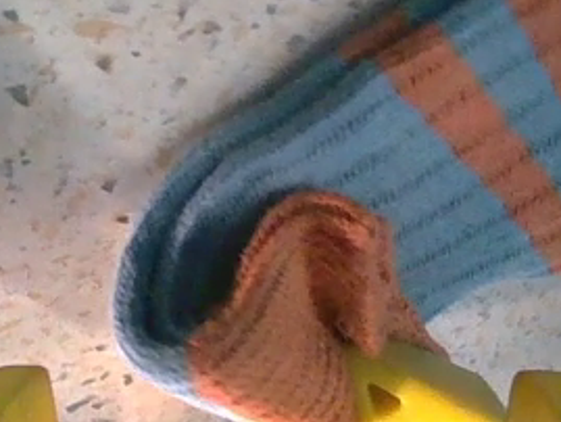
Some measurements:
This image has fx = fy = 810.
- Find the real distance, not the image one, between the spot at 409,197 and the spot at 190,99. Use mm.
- 43 millimetres
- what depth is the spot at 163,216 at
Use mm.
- 116 millimetres
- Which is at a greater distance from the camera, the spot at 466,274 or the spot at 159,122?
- the spot at 466,274
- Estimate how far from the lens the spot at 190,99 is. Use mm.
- 111 millimetres
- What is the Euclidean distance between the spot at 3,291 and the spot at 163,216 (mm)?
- 30 millimetres
